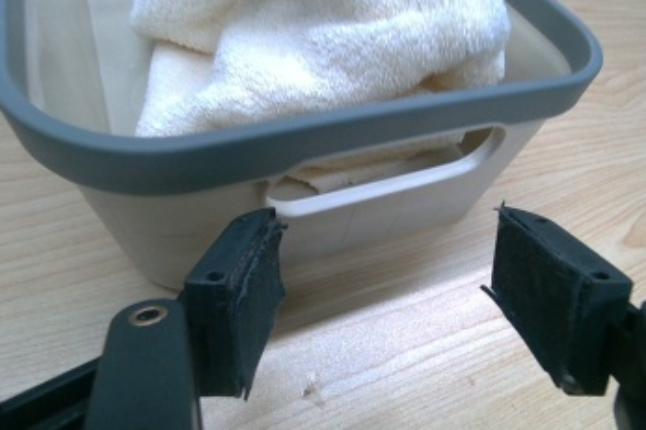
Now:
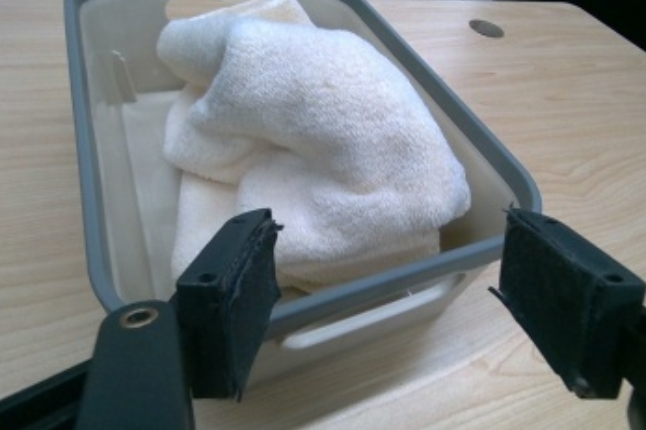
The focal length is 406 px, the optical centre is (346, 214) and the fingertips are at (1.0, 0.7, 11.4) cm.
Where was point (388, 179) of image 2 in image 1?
[407, 1]
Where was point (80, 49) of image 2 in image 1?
out of view
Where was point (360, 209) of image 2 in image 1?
[371, 35]
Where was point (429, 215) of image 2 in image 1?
[464, 33]
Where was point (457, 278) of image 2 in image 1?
[494, 142]
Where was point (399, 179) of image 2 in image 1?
out of view
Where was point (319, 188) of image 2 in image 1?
[317, 27]
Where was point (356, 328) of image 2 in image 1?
[367, 198]
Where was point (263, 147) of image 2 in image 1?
out of view
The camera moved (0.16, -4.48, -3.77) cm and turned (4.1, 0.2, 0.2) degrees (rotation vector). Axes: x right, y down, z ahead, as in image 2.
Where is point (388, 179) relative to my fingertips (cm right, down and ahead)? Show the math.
Same point in image 1: (407, 1)
Lens distortion: small
Corrected for the turn = (407, 1) rotated by (-4.1, -0.2, -0.2) degrees = (403, 37)
Disparity in y = 37 - 179 = -142 px
Pixels from centre = 37 - 214 = -177 px
Depth = (focal length · move down - pixels from centre · move ahead) / disparity = (406 · (-4.48) - (-177) · (-3.77)) / (-142) = (-1818.88 - 667.29) / (-142) = -2486.17 / (-142) = 17.5 cm
Right of the camera = (x - centre x) · depth / focal length = (388 - 346) · 17.5 / 406 = 1.8 cm
Down from the camera = (y - centre y) · depth / focal length = (179 - 214) · 17.5 / 406 = -1.5 cm
Offset = (right, down, depth) - fingertips = (1.8, -1.5, 17.5) - (1.0, 0.7, 11.4) = (0.8, -2.2, 6.1) cm
Between the fingers? no
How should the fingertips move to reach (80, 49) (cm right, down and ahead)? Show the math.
Same point in image 1: out of view, so can't triangulate
Estimated depth ≈ 20.6 cm
Right of the camera ≈ -13.7 cm
Down from the camera ≈ -8.5 cm
Offset = (right, down, depth) - fingertips = (-13.7, -8.5, 20.6) - (1.0, 0.7, 11.4) = (-14.7, -9.2, 9.2) cm
Between the fingers? no
